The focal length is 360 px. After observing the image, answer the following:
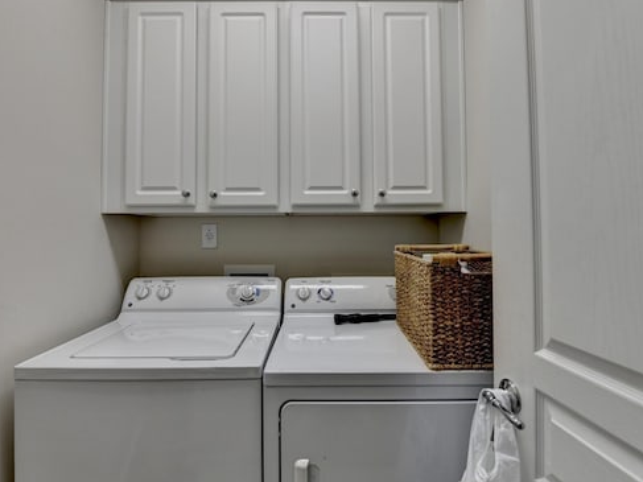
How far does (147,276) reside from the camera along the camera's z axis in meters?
1.95

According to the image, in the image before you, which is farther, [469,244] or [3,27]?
[469,244]

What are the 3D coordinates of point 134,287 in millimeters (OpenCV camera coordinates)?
(-853, 208, 1688)

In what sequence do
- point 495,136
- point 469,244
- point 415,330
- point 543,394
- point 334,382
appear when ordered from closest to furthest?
point 543,394 < point 495,136 < point 334,382 < point 415,330 < point 469,244

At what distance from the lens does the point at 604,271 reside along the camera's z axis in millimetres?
506

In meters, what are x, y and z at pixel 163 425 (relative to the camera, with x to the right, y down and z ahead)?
(-0.42, 0.49, 0.99)

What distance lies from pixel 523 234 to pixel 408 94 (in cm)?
107

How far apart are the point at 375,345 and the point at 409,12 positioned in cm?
142

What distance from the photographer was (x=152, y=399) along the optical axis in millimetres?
999

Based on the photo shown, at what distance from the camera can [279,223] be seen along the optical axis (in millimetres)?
1922

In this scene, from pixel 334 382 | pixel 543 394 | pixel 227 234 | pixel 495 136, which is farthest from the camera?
pixel 227 234

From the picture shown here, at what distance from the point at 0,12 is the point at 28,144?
37 centimetres

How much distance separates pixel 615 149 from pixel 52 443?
1.40 m

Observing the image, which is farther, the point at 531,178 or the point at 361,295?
the point at 361,295

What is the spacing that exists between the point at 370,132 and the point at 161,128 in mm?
916

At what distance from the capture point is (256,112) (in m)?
1.58

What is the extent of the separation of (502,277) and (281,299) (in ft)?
3.65

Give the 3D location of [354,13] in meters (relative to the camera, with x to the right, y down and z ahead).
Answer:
(0.15, -1.01, 1.56)

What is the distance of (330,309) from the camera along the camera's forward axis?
5.26 ft

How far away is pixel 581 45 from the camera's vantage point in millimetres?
531

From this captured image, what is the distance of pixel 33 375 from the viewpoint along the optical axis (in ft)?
3.33

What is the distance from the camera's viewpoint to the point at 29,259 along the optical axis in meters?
1.16

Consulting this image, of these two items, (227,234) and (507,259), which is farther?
(227,234)
